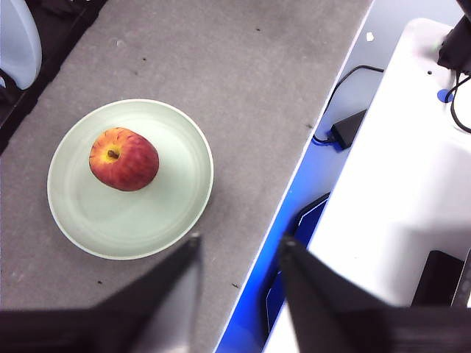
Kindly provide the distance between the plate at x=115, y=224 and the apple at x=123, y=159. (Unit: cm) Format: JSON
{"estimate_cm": 9.1}
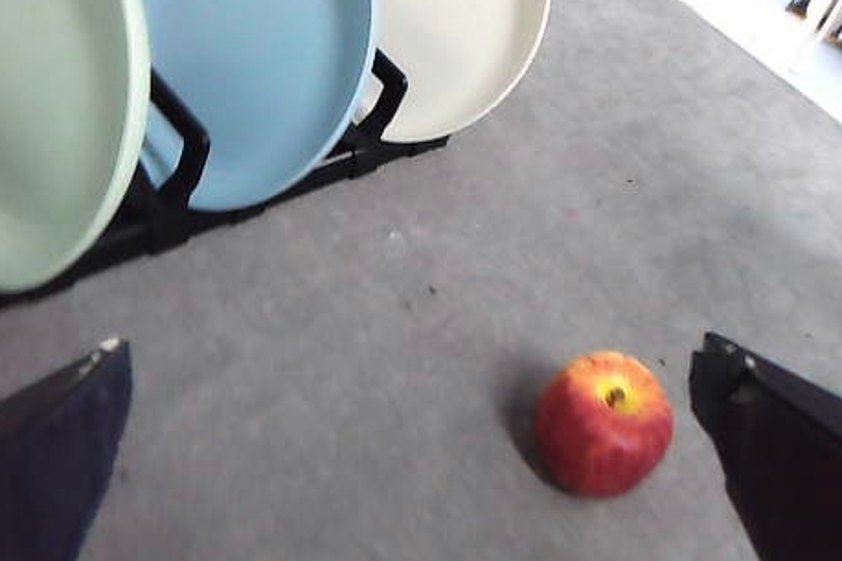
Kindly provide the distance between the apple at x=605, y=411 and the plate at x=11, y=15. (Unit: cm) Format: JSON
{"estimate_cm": 36.1}
